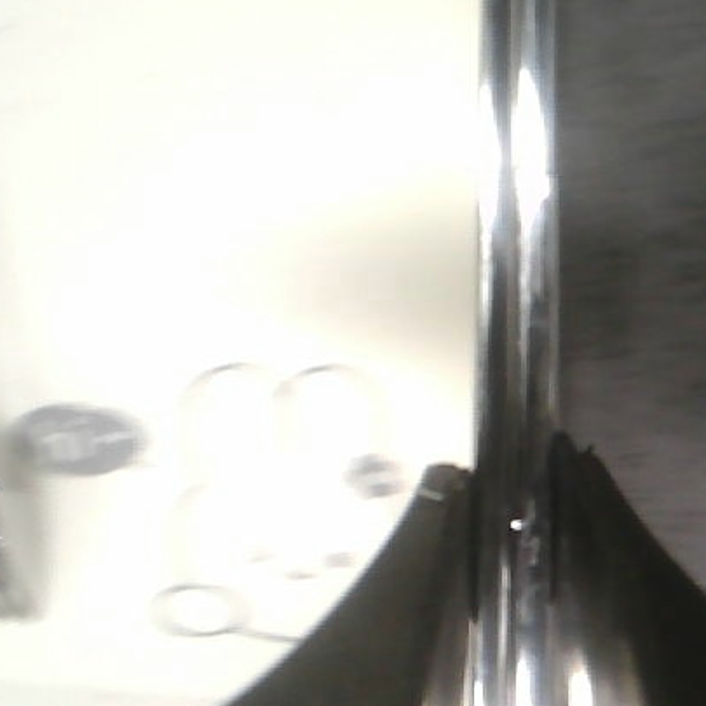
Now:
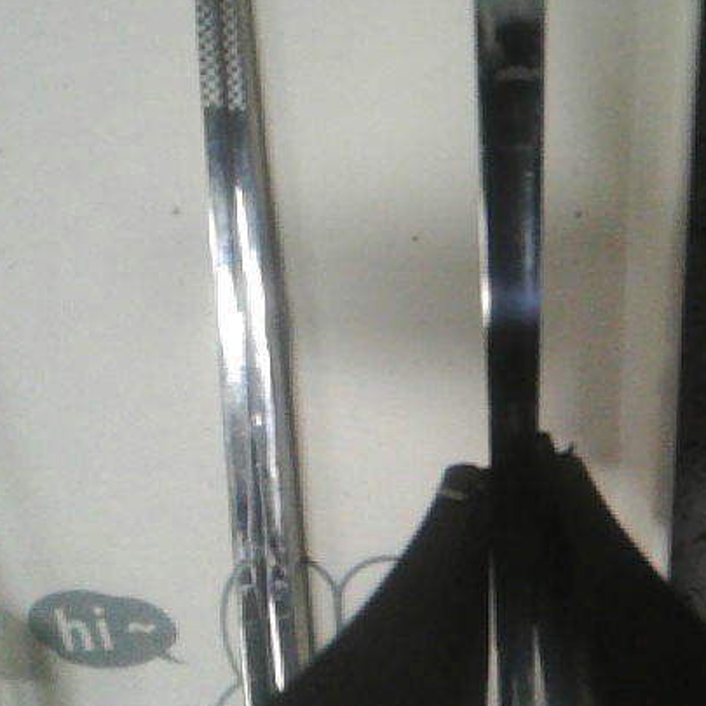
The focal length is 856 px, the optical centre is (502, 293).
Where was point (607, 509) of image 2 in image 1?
on the gripper
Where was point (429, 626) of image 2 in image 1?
on the gripper
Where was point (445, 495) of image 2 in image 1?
on the gripper
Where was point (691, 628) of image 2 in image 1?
on the gripper
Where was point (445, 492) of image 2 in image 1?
on the gripper
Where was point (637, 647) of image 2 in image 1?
on the gripper
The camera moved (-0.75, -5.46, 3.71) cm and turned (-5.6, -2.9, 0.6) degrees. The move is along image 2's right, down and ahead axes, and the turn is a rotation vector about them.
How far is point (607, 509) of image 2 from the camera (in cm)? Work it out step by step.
Match in image 1: it moves with the camera, so can't triangulate
Depth: about 9.8 cm
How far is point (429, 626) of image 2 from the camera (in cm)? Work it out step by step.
Match in image 1: it moves with the camera, so can't triangulate
Depth: about 7.6 cm
